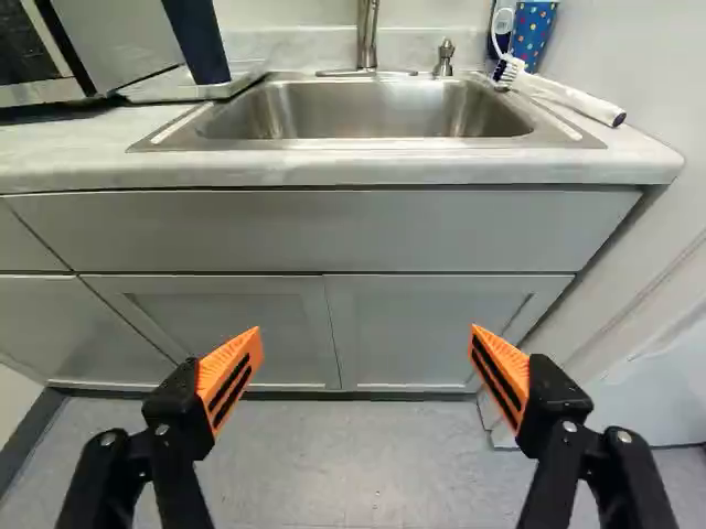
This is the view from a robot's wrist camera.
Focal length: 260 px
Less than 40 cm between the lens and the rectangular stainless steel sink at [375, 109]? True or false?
false

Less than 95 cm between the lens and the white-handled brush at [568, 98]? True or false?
true

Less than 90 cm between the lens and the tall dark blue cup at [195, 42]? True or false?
true

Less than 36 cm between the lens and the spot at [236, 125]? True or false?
false

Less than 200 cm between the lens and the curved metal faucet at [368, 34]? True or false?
true

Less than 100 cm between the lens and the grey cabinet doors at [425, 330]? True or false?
true

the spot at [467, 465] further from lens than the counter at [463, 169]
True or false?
true

